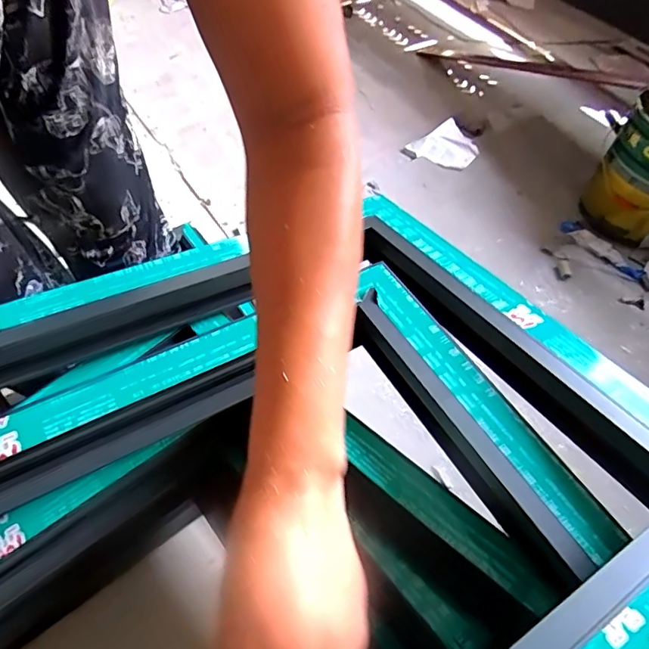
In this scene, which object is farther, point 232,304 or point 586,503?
point 232,304

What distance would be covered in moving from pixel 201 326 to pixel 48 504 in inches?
10.11

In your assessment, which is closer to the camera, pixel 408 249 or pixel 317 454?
pixel 317 454

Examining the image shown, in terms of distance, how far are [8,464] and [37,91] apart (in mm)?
369

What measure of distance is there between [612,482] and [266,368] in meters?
0.383

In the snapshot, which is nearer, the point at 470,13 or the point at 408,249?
the point at 408,249

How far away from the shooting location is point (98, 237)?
67.8cm

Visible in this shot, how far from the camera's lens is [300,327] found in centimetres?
27.3

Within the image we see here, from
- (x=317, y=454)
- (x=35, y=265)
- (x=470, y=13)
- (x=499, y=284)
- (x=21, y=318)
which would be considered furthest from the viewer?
(x=470, y=13)

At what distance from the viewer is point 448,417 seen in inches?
19.59

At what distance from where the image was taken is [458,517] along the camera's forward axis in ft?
1.630

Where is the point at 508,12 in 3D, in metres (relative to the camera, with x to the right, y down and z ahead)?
(0.871, -1.476, 2.346)

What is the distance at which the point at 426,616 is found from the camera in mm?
499

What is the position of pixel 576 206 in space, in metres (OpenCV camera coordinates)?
(0.774, -0.364, 1.526)

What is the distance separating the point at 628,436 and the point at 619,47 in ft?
7.721

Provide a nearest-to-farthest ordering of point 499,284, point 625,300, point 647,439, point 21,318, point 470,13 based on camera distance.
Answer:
point 647,439 → point 21,318 → point 499,284 → point 625,300 → point 470,13

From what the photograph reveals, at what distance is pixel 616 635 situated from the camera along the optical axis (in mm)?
321

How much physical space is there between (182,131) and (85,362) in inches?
54.74

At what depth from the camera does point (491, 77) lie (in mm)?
1955

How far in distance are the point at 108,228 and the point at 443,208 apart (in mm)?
1109

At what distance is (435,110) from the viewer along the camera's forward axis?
1.816 meters

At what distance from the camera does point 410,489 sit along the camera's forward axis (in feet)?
1.679

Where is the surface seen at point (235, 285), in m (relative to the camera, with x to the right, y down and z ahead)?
(-0.107, -0.047, 0.597)
